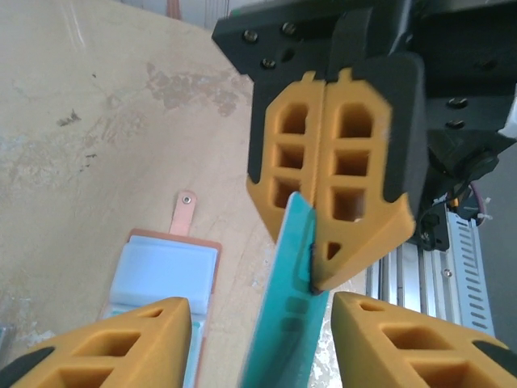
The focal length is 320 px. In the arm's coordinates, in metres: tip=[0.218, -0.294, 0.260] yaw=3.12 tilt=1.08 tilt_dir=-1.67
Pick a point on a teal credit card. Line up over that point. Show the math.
Teal credit card: at (291, 303)
Going straight down, the gripper lands at: (257, 306)
Offset right in the picture ≈ 0.008 m
Offset up in the picture ≈ -0.001 m
Picture right, in the arm's axes = (cos(yaw), sin(yaw)) = (cos(3.12), sin(3.12)) = (-1.000, 0.022)
Picture up, in the arm's axes = (-sin(yaw), cos(yaw)) = (-0.022, -1.000)
Move = offset right × picture right + offset up × picture up = 0.008 × (-1.000, 0.022) + (-0.001) × (-0.022, -1.000) = (-0.008, 0.001) m
Target = tip + move = (0.218, -0.294) + (-0.008, 0.001) = (0.210, -0.293) m
Distance to move = √((-0.008)² + 0.001²) = 0.008 m
Lined up before moving (within 0.02 m)? 0.008 < 0.02, so yes
